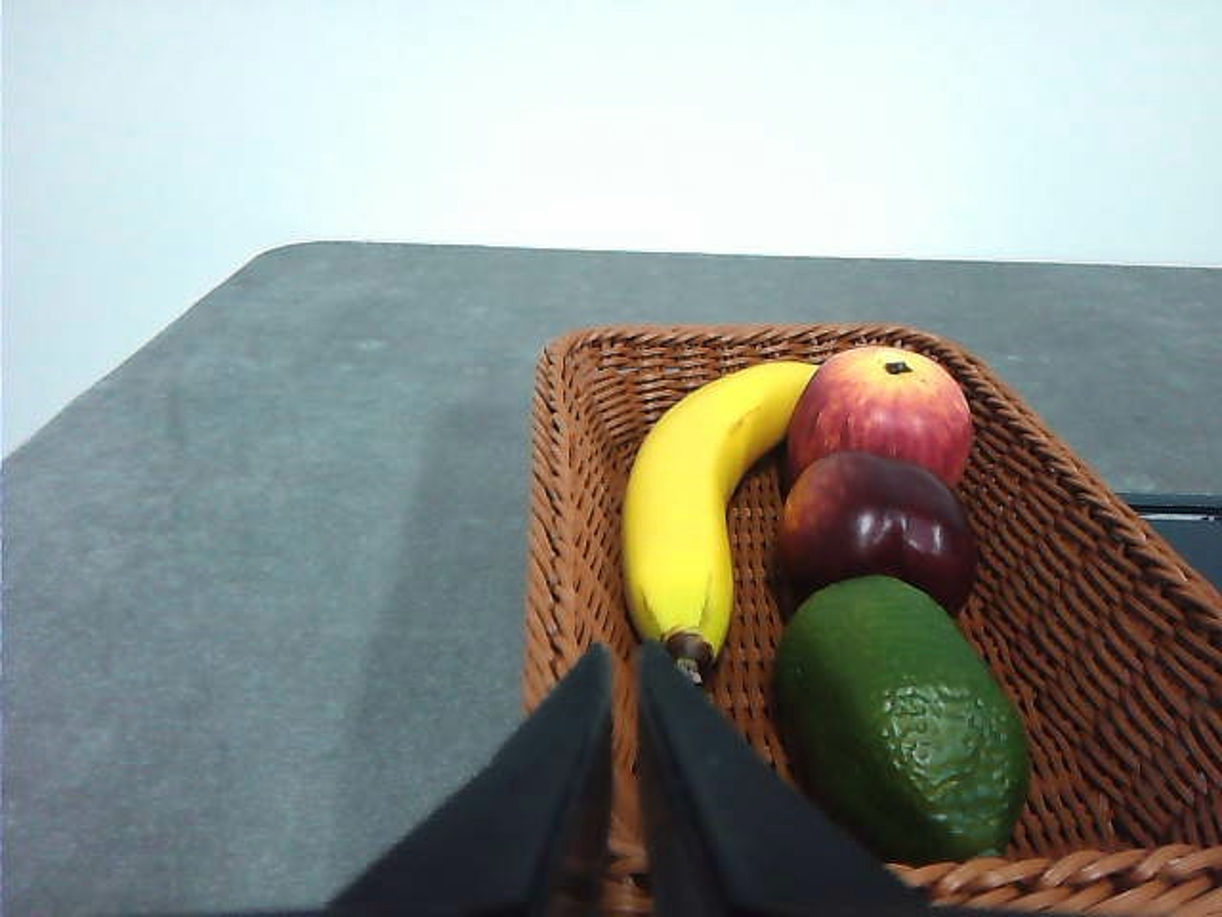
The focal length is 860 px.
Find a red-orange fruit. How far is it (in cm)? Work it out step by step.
Pixel: (884, 411)
Edge pixels: (796, 410), (971, 419)
Size in the image = sqrt((971 - 796)^2 + (419 - 410)^2) = 175 px
Real size: about 6.6 cm
Distance = focal length * real size / size in the image = 860 * 6.6 / 175 = 32.4 cm
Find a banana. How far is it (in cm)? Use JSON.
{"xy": [692, 509], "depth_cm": 29.8}
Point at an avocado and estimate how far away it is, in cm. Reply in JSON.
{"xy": [896, 717], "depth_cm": 21.4}
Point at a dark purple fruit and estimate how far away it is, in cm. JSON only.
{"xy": [881, 524], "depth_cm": 27.9}
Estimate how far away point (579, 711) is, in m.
0.099
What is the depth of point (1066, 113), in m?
0.672
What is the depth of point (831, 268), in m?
0.707
